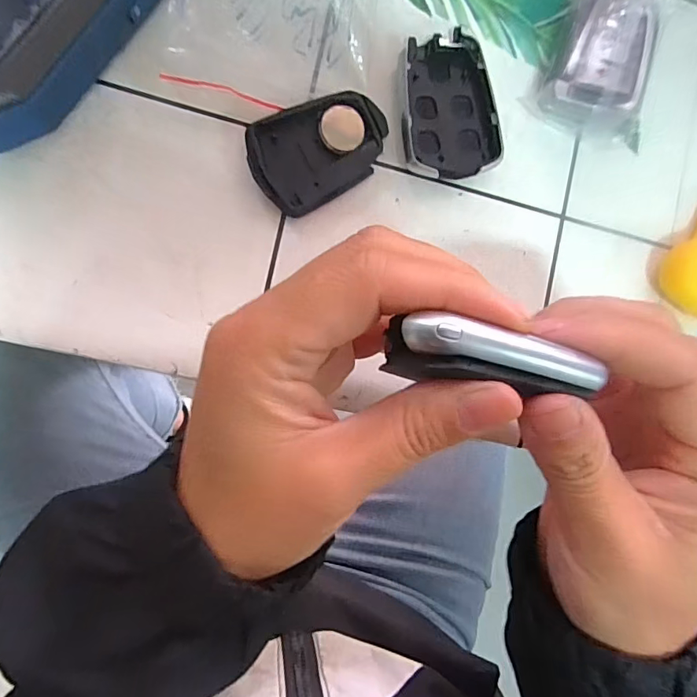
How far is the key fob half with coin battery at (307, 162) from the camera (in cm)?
18.7
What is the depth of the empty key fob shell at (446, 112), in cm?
19.7
